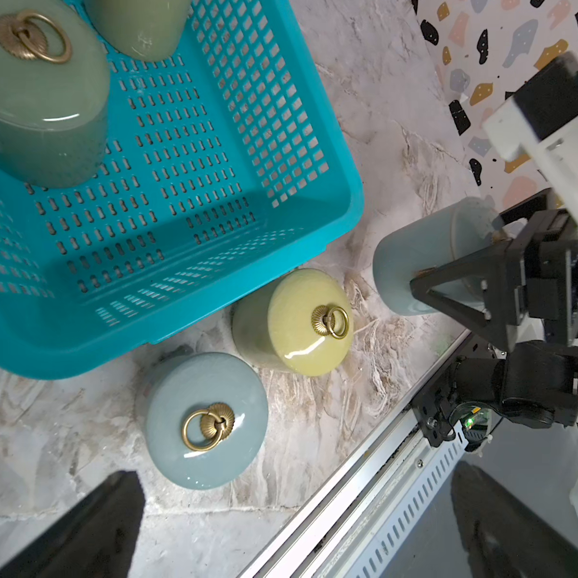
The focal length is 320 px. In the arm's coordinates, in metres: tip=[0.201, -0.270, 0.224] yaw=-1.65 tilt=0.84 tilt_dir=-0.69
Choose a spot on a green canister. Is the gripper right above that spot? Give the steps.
Green canister: at (19, 59)
Where the gripper would land: (191, 422)
Error right in the picture ≈ -0.099 m
Error up in the picture ≈ 0.179 m
Picture right, in the arm's axes = (cos(yaw), sin(yaw)) = (cos(-1.65), sin(-1.65)) = (-0.079, -0.997)
Picture up, in the arm's axes = (-sin(yaw), cos(yaw)) = (0.997, -0.079)
Move = error right · picture right + error up · picture up = -0.099 · (-0.079, -0.997) + 0.179 · (0.997, -0.079) = (0.186, 0.085) m
Goal = tip + move = (0.201, -0.270) + (0.186, 0.085) = (0.387, -0.185) m
Length of the move = √(0.186² + 0.085²) = 0.205 m
Lined up (within 0.02 m)? 0.205 ≥ 0.02, so no
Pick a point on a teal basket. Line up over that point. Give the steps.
Teal basket: at (224, 191)
Where the gripper would land: (191, 422)
Error right in the picture ≈ 0.041 m
Error up in the picture ≈ 0.189 m
Picture right, in the arm's axes = (cos(yaw), sin(yaw)) = (cos(-1.65), sin(-1.65)) = (-0.079, -0.997)
Picture up, in the arm's axes = (-sin(yaw), cos(yaw)) = (0.997, -0.079)
Move = error right · picture right + error up · picture up = 0.041 · (-0.079, -0.997) + 0.189 · (0.997, -0.079) = (0.185, -0.056) m
Goal = tip + move = (0.201, -0.270) + (0.185, -0.056) = (0.386, -0.326) m
Length of the move = √(0.185² + (-0.056)²) = 0.193 m
Lined up already (within 0.02 m)? 0.193 ≥ 0.02, so no
